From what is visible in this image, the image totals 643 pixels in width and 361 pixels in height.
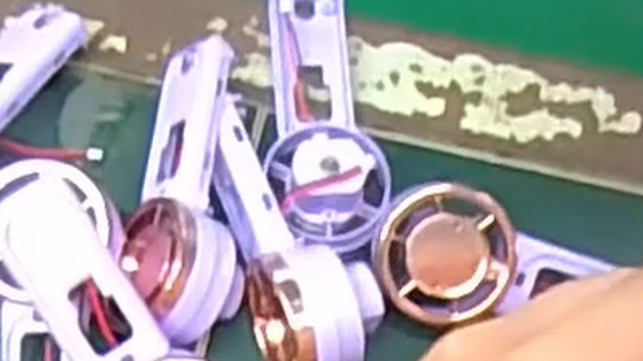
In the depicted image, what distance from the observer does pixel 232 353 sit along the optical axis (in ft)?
1.12

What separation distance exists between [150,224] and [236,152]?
33 millimetres

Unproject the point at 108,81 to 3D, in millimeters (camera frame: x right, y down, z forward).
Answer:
(-70, -32, 378)

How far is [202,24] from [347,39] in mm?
50

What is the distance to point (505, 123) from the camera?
1.255 feet

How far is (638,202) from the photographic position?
14.60 inches

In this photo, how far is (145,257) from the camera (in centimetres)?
33.8

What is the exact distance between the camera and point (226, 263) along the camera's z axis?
1.061ft

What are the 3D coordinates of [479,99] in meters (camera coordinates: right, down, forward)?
(0.052, -0.027, 0.385)

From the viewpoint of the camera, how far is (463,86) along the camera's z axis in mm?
387

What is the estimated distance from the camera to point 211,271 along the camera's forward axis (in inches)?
12.58

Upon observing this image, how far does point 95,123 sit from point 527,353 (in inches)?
6.82

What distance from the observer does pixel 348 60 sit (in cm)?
38.6

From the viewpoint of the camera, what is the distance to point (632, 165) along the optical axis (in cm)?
37.7

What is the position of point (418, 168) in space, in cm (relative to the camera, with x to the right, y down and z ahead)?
(3.1, -0.4, 37.4)

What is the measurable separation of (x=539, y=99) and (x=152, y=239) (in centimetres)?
13.9

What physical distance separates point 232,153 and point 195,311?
0.05m

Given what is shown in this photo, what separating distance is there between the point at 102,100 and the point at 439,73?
11.2 cm
